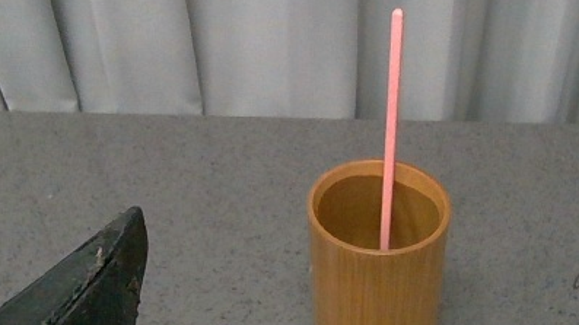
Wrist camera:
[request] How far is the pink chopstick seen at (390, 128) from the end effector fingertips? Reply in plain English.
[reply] 26.2 centimeters.
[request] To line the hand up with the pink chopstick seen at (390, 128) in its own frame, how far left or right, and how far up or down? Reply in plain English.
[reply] It's 3.1 centimeters to the right and 13.0 centimeters down.
